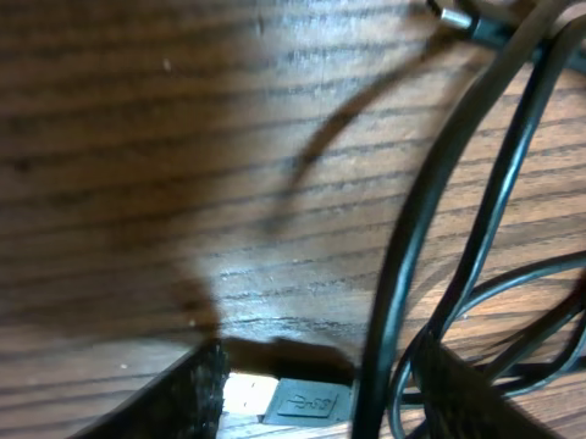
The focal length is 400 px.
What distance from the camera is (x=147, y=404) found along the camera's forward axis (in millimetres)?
64

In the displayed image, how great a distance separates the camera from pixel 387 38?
0.082 metres

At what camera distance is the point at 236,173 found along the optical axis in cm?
8.7

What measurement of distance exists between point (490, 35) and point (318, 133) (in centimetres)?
4.2

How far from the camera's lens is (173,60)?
3.01 inches

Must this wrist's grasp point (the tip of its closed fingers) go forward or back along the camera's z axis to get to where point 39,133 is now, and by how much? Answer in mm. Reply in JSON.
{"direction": "back", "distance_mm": 18}

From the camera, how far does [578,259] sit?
108 mm

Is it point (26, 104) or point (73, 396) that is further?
point (73, 396)

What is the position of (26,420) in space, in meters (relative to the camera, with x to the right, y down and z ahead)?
(-0.063, 0.048, 0.100)

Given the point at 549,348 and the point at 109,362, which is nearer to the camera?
the point at 109,362

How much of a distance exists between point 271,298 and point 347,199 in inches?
1.23

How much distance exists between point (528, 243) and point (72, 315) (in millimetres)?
121

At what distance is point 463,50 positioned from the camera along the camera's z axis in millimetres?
86

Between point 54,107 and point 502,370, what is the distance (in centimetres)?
14.2

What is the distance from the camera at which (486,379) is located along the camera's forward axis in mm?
126

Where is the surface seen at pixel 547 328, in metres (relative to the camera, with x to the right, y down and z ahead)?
(0.085, 0.036, 0.124)

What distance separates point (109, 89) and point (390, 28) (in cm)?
5.7

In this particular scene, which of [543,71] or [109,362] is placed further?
[109,362]

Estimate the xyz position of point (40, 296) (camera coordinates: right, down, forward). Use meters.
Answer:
(-0.053, 0.017, 0.089)

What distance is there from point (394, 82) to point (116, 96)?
5.6 cm

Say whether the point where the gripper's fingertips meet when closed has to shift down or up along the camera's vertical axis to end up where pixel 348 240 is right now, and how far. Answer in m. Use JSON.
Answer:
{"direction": "up", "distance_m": 0.029}

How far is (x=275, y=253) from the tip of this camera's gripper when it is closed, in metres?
0.028

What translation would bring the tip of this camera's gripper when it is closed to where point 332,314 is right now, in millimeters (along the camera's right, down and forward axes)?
(3, -8, 12)

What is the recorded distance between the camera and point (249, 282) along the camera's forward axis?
0.098 metres

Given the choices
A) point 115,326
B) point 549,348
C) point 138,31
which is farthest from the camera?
point 549,348

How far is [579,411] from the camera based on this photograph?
15.2 centimetres

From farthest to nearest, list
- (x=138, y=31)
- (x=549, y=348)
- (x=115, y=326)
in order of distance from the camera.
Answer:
(x=549, y=348)
(x=115, y=326)
(x=138, y=31)
